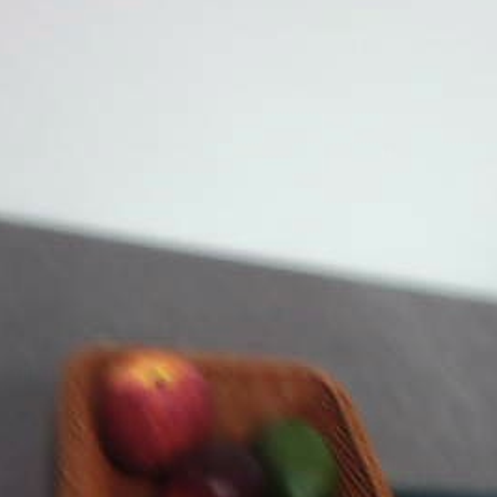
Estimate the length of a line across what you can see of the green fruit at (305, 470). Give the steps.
Physical size ≈ 4.3 cm
Edge pixels: (268, 476), (335, 466)
Apparent size = √((335 - 268)² + (476 - 466)²) = 68 px
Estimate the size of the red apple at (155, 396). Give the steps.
Physical size ≈ 7.9 cm
Edge pixels: (155, 350), (155, 471)
Apparent size = 471 - 350 = 121 px
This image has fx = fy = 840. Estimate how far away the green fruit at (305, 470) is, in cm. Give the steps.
Distance = focal length × physical size / apparent size = 840 × 4.3 / 68 = 53.1 cm
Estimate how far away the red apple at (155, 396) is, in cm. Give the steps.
Distance = focal length × physical size / apparent size = 840 × 7.9 / 121 = 54.8 cm
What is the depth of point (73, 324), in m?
0.689
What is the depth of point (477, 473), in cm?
68.6
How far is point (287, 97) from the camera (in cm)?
79.6
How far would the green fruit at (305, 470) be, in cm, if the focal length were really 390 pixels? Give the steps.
Distance = focal length × physical size / apparent size = 390 × 4.3 / 68 = 24.7 cm
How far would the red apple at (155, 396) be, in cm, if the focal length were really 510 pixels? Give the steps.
Distance = focal length × physical size / apparent size = 510 × 7.9 / 121 = 33.3 cm
